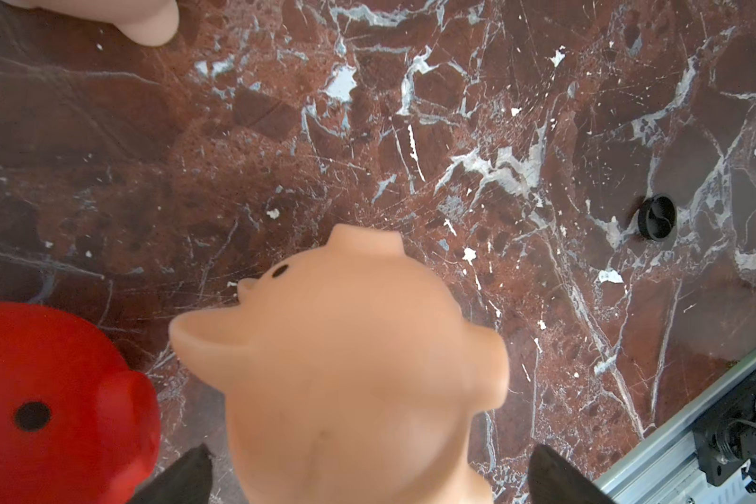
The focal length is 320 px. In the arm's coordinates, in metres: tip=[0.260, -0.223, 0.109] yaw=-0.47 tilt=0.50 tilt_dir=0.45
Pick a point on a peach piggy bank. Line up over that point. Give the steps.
Peach piggy bank: pixel (146, 20)
Going straight down, the gripper lands at: (368, 463)
Gap right in the image ≈ -0.073 m
Gap up in the image ≈ 0.153 m
Image right, in the arm's axes = (cos(yaw), sin(yaw)) = (cos(-0.47), sin(-0.47)) = (0.892, -0.453)
Image up, in the arm's axes = (-sin(yaw), cos(yaw)) = (0.453, 0.892)
Move = gap right × image right + gap up × image up = -0.073 × (0.892, -0.453) + 0.153 × (0.453, 0.892) = (0.004, 0.170) m
Target = tip + move = (0.260, -0.223) + (0.004, 0.170) = (0.264, -0.053) m
Length of the move = √(0.004² + 0.170²) = 0.170 m
Lined up before moving (within 0.02 m)? 0.170 ≥ 0.02, so no
